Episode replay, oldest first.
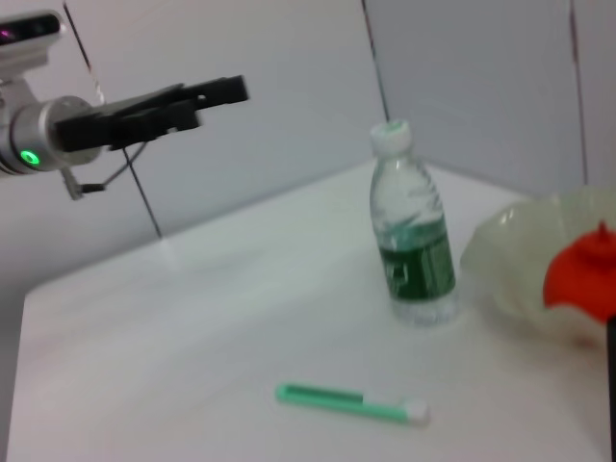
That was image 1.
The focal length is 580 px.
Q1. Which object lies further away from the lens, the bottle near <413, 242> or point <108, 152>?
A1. Point <108, 152>.

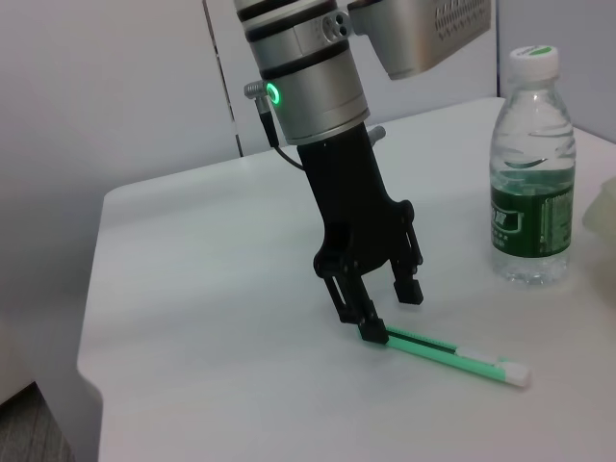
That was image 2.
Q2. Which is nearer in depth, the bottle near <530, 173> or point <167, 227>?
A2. The bottle near <530, 173>.

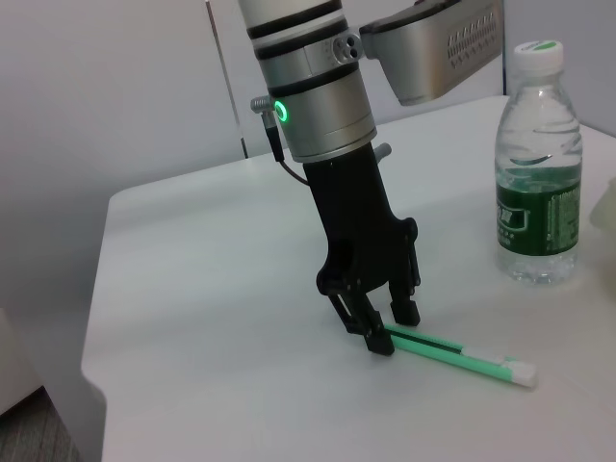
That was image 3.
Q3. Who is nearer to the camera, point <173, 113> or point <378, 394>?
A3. Point <378, 394>.

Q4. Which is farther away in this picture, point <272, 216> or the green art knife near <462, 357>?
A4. Point <272, 216>.

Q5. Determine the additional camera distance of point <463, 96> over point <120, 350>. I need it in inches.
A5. 15.8 inches.

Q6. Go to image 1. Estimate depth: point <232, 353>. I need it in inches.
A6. 21.5 inches.

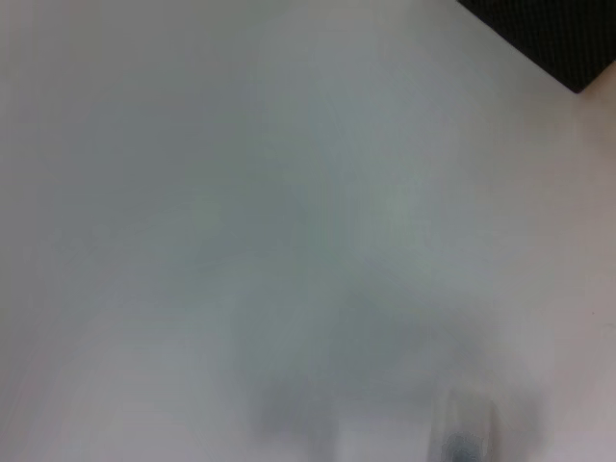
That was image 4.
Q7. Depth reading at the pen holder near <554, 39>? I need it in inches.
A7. 8.0 inches.

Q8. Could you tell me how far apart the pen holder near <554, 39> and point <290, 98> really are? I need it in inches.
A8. 3.8 inches.

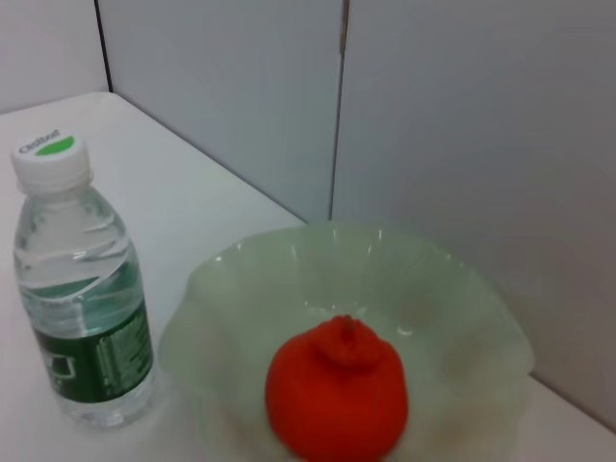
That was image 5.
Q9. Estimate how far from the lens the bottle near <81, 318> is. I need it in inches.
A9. 11.6 inches.

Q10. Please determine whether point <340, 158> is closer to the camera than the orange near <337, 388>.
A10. No.

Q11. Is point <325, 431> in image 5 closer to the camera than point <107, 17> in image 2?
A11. Yes.

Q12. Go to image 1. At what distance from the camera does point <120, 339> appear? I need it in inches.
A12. 24.6 inches.

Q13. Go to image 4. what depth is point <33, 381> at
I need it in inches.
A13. 8.7 inches.

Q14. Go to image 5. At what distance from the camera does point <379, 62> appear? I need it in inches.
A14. 15.5 inches.

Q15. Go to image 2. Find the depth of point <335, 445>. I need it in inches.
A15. 14.1 inches.

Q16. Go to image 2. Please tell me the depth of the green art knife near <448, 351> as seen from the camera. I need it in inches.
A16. 15.9 inches.

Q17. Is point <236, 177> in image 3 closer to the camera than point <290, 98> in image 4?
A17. No.

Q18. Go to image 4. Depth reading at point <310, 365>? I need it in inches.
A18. 8.4 inches.

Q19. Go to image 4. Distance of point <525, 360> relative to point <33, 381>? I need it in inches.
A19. 7.1 inches.

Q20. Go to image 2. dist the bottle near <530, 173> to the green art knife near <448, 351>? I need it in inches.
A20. 5.5 inches.

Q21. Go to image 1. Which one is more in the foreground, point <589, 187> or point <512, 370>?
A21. Point <512, 370>.

